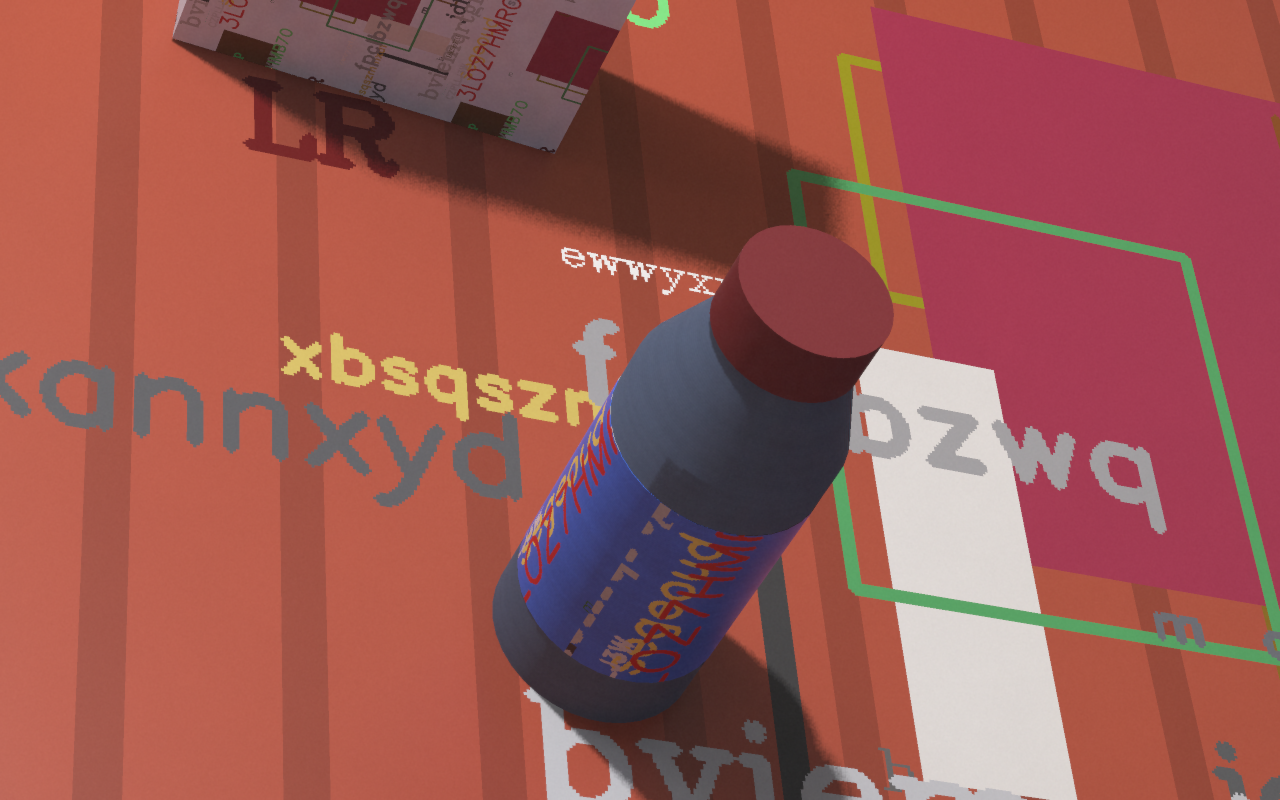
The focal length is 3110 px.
What depth would a depth sensor at the camera report for the bottle near (693, 479) in millimetres? roughly 557 millimetres
Depth of the spot at (198, 185) from the viewer in millimetres? roughly 659 millimetres
From where this photo was taken, how far away is the spot at (597, 656) in millimetres? roughly 596 millimetres
